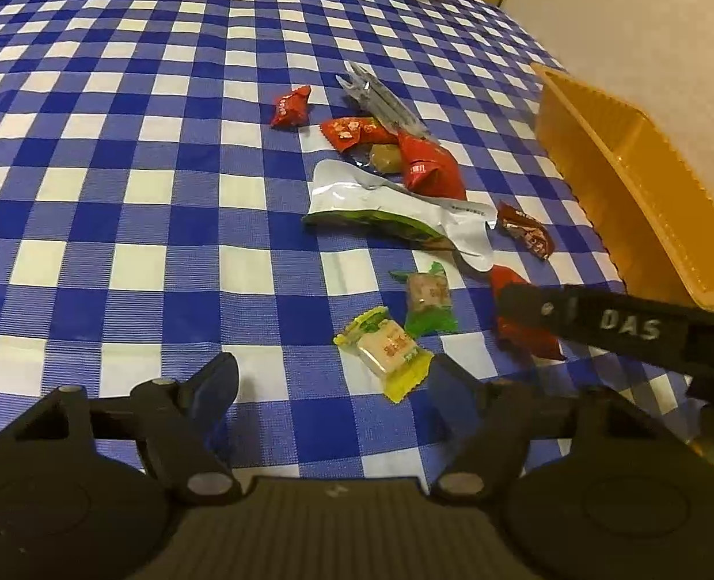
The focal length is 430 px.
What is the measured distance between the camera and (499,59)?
0.50 meters

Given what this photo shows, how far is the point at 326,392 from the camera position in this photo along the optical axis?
191 millimetres

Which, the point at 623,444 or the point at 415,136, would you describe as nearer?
the point at 623,444

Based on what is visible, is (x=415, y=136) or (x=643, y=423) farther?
(x=415, y=136)

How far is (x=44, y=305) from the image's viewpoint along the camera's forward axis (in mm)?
164

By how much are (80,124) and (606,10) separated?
700mm

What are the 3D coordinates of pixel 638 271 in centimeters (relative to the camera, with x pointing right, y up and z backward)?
(21.9, 0.9, -28.2)

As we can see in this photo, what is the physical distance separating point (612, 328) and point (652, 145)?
1.439 feet

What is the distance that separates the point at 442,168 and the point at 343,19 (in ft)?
0.97

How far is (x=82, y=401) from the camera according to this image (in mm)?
78

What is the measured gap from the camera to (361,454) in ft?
0.59

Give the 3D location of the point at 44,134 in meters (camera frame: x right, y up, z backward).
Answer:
(-0.206, 0.099, -0.215)

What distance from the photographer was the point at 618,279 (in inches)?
11.98

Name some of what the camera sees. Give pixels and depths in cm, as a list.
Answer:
- yellow candy (386,351): 20.2 cm
- green candy (426,298): 22.0 cm

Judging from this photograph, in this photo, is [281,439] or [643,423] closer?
[643,423]

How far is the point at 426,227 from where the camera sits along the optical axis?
236 millimetres

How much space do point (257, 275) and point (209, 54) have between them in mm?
231

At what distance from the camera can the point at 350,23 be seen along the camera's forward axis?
0.42 m
